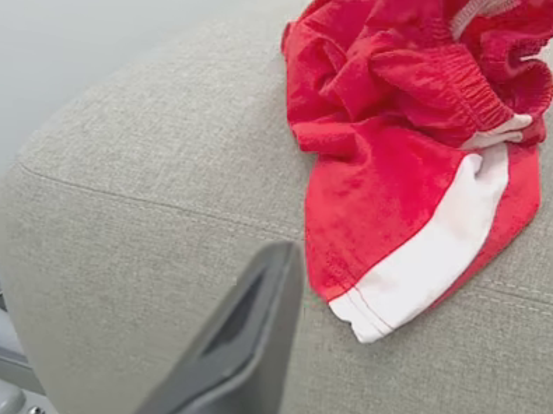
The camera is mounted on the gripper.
How do the spot at pixel (202, 188) and the spot at pixel (431, 256) compare, which is closer to the camera?
spot at pixel (431, 256)
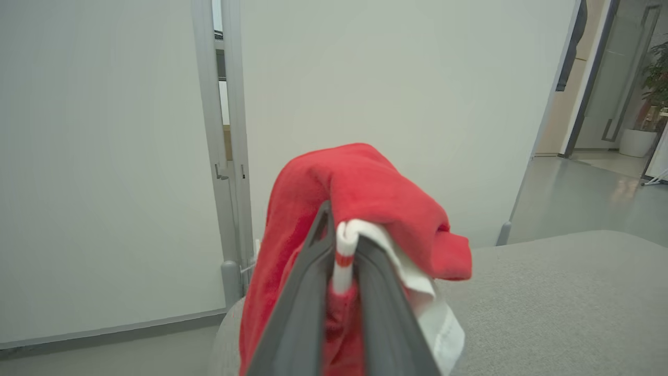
How do the seat @ (563, 292) and the spot at pixel (79, 239) compare, which is closer to the camera?
seat @ (563, 292)
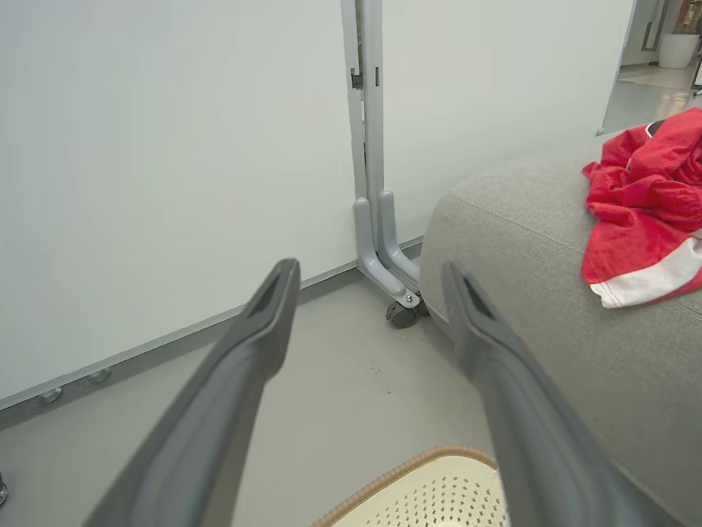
How do the spot at pixel (420, 33) and the white wall panel @ (112, 146) compare, which is closer to the camera?
white wall panel @ (112, 146)
